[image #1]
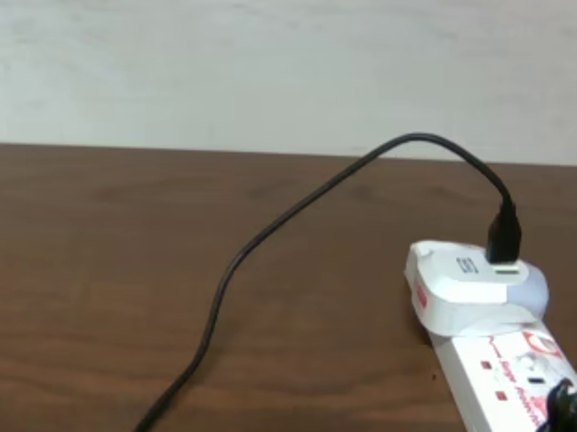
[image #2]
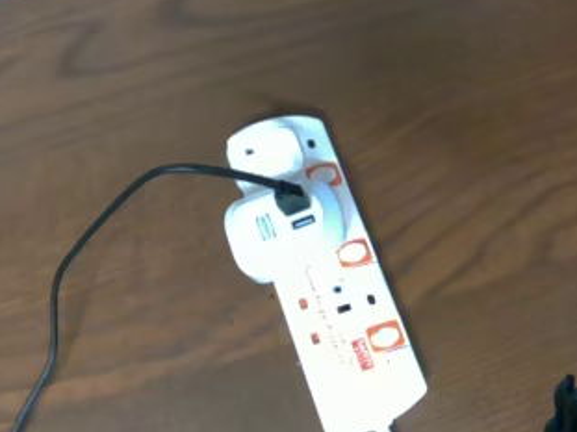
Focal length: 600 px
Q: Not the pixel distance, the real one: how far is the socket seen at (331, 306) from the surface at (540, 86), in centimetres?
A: 20.6 centimeters.
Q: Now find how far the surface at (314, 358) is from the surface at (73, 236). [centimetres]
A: 19.9 centimeters.
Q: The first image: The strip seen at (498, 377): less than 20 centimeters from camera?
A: No.
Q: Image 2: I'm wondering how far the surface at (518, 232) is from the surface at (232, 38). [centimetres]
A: 24.5 centimeters.
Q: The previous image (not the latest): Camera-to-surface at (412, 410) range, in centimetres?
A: 32.5 centimeters.
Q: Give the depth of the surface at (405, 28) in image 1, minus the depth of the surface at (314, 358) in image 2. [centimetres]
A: 21.6 centimeters.
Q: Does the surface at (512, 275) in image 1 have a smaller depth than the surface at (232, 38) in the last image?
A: Yes.
